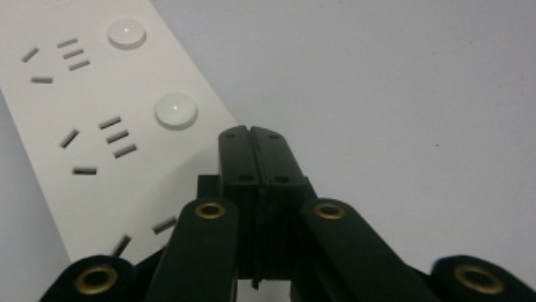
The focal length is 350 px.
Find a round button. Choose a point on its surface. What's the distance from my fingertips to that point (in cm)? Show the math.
Where the fingertips would meet: pixel (254, 179), depth ≈ 11.2 cm
Round button: pixel (174, 108), depth ≈ 12.4 cm
Ahead = object depth - fingertip depth = 12.4 - 11.2 = 1.2 cm
Right of the fingertips ≈ -2.7 cm
Down from the fingertips ≈ -2.5 cm
Total distance = √(ahead² + right² + down²) = √(1.2² + (-2.7)² + (-2.5)²) = 3.9 cm
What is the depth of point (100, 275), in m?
0.062
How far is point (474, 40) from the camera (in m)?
0.203
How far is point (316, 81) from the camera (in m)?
0.181
